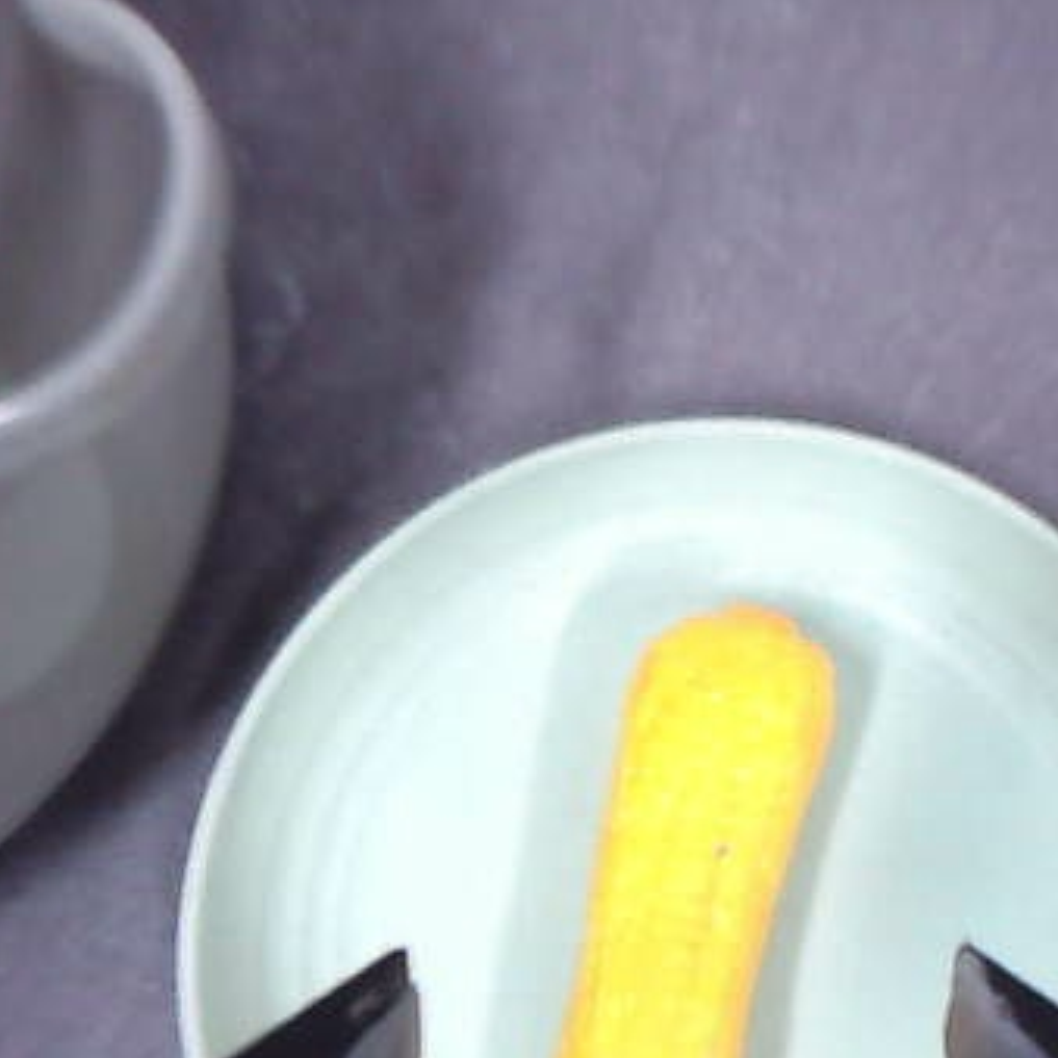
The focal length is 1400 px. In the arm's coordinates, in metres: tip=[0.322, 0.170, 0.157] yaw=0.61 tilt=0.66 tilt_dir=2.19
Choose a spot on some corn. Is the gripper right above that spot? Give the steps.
Corn: at (681, 953)
Where the gripper would land: (683, 1052)
Error right in the picture ~ 0.000 m
Error up in the picture ~ 0.017 m
Picture right, in the arm's axes = (cos(yaw), sin(yaw)) = (cos(0.61), sin(0.61)) = (0.820, 0.573)
Picture up, in the arm's axes = (-sin(yaw), cos(yaw)) = (-0.573, 0.820)
Move = error right * picture right + error up * picture up = 0.000 * (0.820, 0.573) + 0.017 * (-0.573, 0.820) = (-0.010, 0.014) m
Goal = tip + move = (0.322, 0.170) + (-0.010, 0.014) = (0.312, 0.184) m
Distance to move = sqrt((-0.010)**2 + 0.014**2) = 0.017 m
Lined up (within 0.02 m)? 0.017 < 0.02, so yes
